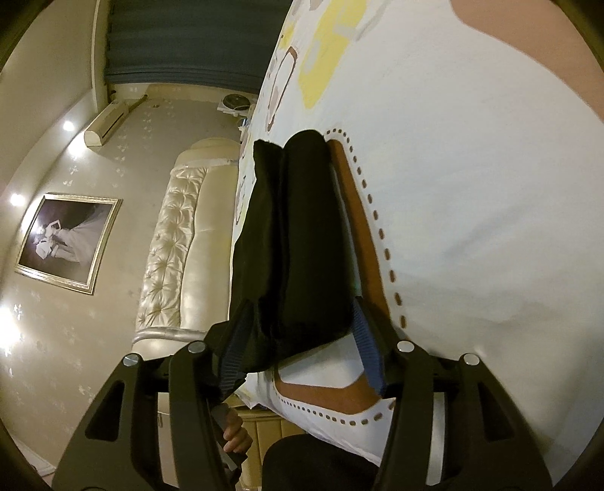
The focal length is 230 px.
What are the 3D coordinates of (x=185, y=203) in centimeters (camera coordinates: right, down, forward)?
(-82.3, -28.6, 146.8)

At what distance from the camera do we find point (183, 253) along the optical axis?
127.7 cm

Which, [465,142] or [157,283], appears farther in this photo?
[157,283]

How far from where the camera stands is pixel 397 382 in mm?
61

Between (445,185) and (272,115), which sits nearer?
(445,185)

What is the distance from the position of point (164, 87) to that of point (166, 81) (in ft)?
0.583

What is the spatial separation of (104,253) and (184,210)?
2.569ft

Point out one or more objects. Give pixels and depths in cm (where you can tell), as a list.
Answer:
- tufted cream headboard [177, 249]: 128.9 cm
- air conditioner [109, 121]
- pants [298, 245]: 14.4 cm

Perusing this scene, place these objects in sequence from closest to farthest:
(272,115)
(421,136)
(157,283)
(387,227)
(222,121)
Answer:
(421,136)
(387,227)
(272,115)
(157,283)
(222,121)

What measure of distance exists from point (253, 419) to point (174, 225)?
1.246 meters

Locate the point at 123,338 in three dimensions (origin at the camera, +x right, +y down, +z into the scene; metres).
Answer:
(-1.172, 0.617, 1.093)

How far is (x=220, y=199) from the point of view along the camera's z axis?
1.479 m

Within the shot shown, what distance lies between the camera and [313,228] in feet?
0.472

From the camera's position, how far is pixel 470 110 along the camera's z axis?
63 millimetres

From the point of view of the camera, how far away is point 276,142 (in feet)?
1.458

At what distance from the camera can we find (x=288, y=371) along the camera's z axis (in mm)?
231

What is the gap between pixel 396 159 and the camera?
0.110m

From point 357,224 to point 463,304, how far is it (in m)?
0.086
